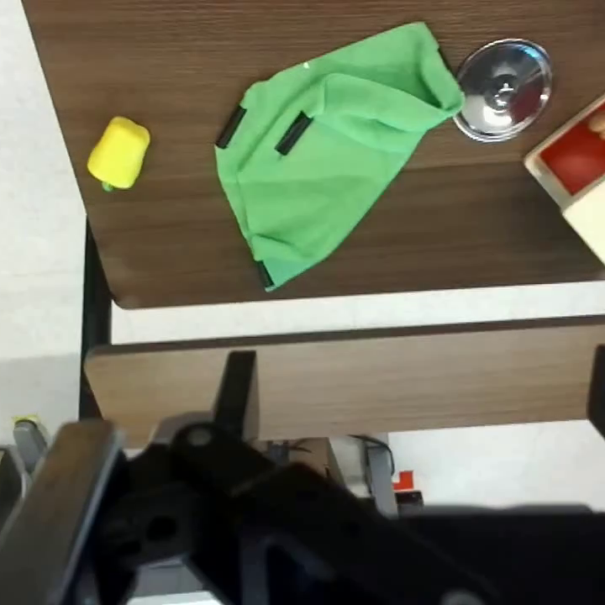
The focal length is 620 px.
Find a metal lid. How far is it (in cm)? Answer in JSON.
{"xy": [497, 92], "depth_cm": 55.4}
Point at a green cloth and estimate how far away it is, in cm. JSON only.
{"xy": [315, 168], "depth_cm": 59.5}
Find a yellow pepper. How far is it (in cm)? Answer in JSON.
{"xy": [119, 153], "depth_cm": 53.9}
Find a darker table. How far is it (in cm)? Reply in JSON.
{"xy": [434, 227], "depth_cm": 64.8}
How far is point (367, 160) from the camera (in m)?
0.59
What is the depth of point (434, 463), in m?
1.94
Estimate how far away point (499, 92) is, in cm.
55.4
